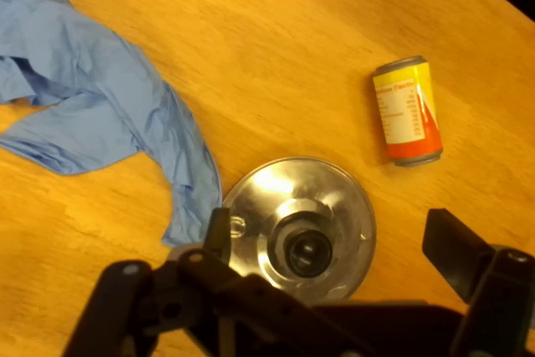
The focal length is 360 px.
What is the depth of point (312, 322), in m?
0.078
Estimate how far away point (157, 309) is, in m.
0.111
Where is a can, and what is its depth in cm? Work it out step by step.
Position in the image: (407, 111)
Endpoints: (398, 60), (420, 164)
Apparent size = √((420 - 398)² + (164 - 60)²) = 106 px
Physical size ≈ 5.5 cm
Distance = focal length × physical size / apparent size = 360 × 5.5 / 106 = 18.7 cm
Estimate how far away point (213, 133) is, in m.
0.193
